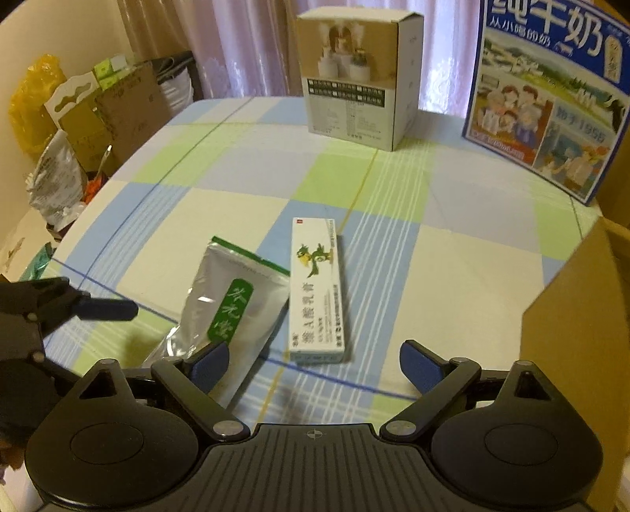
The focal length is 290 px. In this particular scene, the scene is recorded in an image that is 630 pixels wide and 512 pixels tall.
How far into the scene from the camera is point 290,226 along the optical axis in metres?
0.30

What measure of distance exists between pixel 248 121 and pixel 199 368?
458 mm

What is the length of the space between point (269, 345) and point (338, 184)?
0.651 feet

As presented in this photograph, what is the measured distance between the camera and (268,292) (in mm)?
239

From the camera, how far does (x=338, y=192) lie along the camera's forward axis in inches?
12.67

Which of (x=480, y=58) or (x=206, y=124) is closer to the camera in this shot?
(x=480, y=58)

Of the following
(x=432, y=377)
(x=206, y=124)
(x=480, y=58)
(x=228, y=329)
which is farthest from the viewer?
(x=206, y=124)

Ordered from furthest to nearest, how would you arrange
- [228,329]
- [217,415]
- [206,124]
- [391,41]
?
[206,124] > [391,41] > [228,329] > [217,415]

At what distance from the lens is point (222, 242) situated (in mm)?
246

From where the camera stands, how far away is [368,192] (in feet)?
1.04

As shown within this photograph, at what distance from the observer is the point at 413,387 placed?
20.0 cm

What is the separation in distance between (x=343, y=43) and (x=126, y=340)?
0.40 metres

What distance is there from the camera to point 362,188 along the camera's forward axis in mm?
322

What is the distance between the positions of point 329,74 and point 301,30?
0.07 metres

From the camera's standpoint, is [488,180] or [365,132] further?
[365,132]

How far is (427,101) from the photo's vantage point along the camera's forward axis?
3.519 feet

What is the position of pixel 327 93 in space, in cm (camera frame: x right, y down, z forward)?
(1.8, -23.3, 33.3)

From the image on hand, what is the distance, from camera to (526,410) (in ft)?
0.17

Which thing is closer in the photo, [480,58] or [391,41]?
[391,41]

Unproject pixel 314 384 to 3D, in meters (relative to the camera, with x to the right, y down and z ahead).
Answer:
(0.000, 0.083, 0.211)

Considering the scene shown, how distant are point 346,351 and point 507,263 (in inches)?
7.16

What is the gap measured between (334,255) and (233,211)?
5.75 inches

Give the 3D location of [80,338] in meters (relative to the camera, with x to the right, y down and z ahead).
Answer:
(-0.260, 0.073, 0.249)
